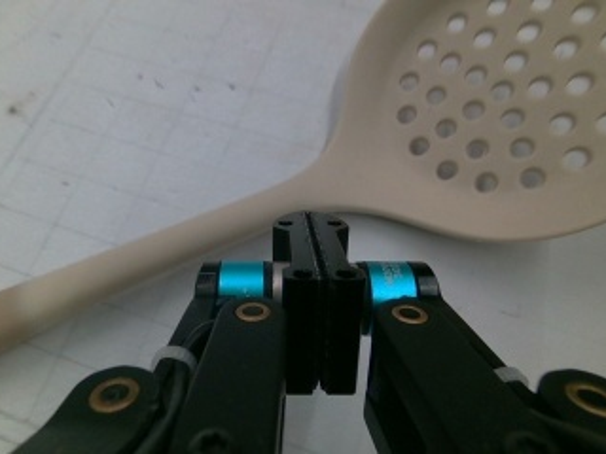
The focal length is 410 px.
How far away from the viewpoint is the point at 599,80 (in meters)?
0.111

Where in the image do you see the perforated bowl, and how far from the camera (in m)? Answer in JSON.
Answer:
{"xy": [512, 104], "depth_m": 0.125}

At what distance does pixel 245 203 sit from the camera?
0.141 metres

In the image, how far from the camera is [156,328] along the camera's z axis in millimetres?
129

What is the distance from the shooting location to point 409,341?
0.064m

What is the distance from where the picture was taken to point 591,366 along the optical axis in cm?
13.7

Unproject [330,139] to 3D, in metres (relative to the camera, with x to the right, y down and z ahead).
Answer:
(0.010, -0.034, 0.158)

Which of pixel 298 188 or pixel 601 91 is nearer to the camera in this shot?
pixel 601 91

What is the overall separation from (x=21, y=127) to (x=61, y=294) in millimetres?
77

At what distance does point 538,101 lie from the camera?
120mm

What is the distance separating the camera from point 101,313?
130mm

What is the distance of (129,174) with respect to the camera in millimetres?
150

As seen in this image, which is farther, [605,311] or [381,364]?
[605,311]

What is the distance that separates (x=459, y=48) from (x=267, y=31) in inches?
3.41

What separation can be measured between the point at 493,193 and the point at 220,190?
9.0cm

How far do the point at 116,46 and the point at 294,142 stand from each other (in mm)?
92

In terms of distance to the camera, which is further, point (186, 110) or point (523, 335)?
point (186, 110)

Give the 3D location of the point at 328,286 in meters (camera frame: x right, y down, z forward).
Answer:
(0.004, 0.011, 0.075)
